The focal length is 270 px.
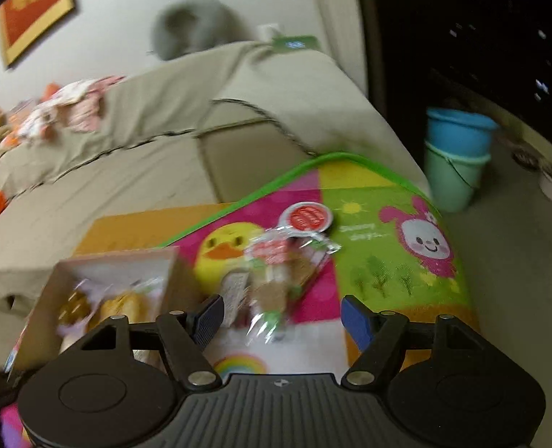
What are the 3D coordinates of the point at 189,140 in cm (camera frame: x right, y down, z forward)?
(-27.7, -26.6, 80.0)

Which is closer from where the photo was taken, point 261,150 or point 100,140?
point 261,150

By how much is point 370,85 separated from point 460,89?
7.925 ft

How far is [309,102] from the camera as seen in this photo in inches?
12.53

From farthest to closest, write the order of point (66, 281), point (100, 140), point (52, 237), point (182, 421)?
point (100, 140), point (52, 237), point (66, 281), point (182, 421)

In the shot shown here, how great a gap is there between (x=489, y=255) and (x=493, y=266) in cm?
5.2

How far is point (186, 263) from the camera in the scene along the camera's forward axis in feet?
0.815

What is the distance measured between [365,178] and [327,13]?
20.06 inches

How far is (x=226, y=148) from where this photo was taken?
0.344m

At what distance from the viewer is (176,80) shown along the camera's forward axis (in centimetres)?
81.3

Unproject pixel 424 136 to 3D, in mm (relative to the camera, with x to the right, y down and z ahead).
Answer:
(568, -343, 886)

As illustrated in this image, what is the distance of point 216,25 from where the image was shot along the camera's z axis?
2.570 ft

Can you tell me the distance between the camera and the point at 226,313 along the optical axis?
24.0 centimetres

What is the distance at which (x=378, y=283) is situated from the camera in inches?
9.61

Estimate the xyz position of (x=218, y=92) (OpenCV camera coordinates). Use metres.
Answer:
(-0.200, -0.456, 0.835)

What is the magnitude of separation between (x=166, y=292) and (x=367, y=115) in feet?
0.972

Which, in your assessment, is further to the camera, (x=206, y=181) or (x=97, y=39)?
(x=97, y=39)

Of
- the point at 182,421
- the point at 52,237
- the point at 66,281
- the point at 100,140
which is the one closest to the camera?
the point at 182,421

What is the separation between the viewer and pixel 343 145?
0.330 metres

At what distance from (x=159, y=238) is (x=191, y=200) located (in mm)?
197

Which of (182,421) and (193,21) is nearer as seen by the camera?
(182,421)

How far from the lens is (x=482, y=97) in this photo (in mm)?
1767

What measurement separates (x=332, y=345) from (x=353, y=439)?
18.7 centimetres
